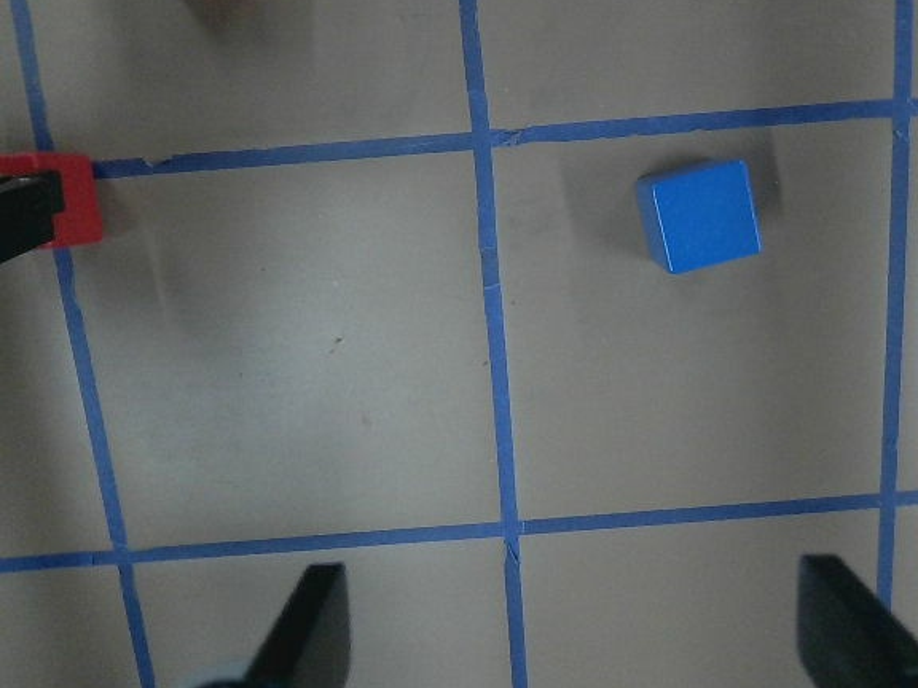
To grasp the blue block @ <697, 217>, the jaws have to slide right.
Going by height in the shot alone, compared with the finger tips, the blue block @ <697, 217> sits higher.
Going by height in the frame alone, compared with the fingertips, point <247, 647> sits lower.
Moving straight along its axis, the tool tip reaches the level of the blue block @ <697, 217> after 9 inches.
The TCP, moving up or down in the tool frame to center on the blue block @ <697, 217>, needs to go 3 inches up.
